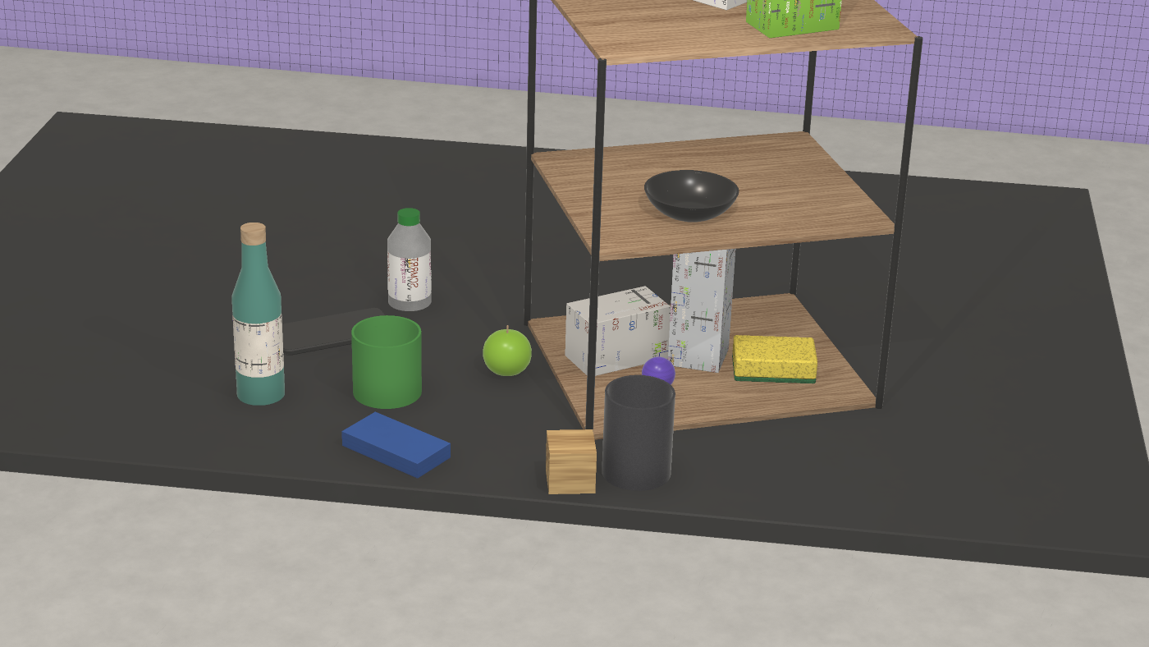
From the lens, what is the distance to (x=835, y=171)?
8.827 feet

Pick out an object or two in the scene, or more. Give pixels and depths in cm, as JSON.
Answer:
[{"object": "bottle", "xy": [409, 263], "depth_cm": 282.4}, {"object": "ball", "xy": [660, 369], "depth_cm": 263.9}]

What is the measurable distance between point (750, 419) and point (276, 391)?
0.593 m

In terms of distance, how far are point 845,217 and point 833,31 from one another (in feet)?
0.808

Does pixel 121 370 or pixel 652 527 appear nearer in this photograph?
pixel 652 527

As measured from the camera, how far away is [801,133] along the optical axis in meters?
2.801

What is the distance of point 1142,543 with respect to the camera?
2.393 m

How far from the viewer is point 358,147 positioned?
3.359m

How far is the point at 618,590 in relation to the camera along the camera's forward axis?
12.460 feet

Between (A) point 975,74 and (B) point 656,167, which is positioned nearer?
(B) point 656,167

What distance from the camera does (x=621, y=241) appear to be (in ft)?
8.153

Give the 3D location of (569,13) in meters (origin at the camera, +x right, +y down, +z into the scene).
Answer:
(-0.005, -0.365, 2.471)

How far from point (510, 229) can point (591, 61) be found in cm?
288.3

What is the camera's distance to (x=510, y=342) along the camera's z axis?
2.671 m

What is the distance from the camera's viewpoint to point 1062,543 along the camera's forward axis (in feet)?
7.841

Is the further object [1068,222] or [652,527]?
[1068,222]

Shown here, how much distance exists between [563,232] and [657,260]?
6.37 inches

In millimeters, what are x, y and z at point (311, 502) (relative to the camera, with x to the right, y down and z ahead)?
(-507, 344, 4033)
